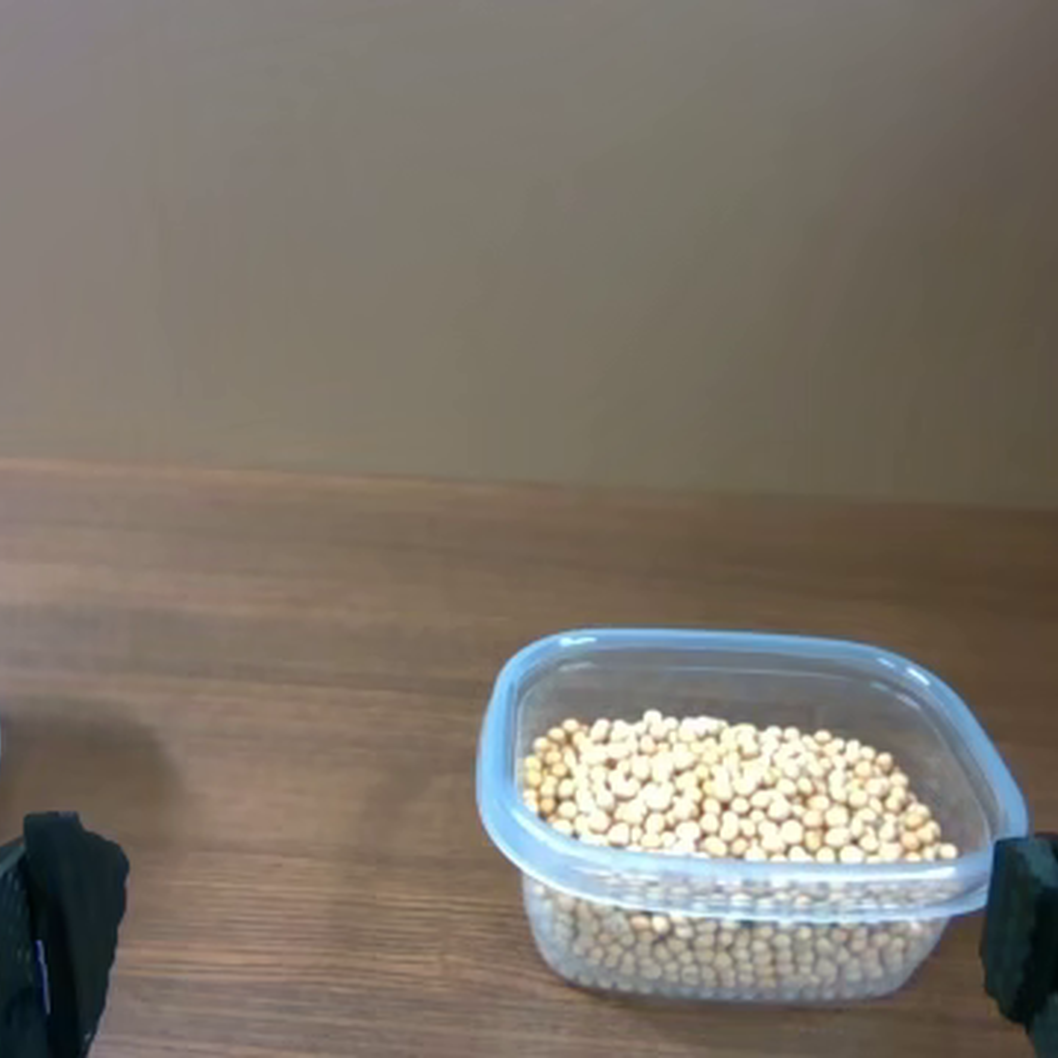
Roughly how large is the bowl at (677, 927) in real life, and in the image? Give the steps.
Real size ≈ 15.8 cm
Edge pixels: (479, 808), (1028, 826)
Size in pixels = √((1028 - 479)² + (826 - 808)²) = 549 px
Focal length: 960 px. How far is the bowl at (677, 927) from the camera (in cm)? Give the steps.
Distance = focal length · real size / size in pixels = 960 · 15.8 / 549 = 27.6 cm
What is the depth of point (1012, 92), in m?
0.539
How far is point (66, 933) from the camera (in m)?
0.089
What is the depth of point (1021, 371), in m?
0.614
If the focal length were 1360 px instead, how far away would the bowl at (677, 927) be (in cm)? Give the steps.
Distance = focal length · real size / size in pixels = 1360 · 15.8 / 549 = 39.1 cm
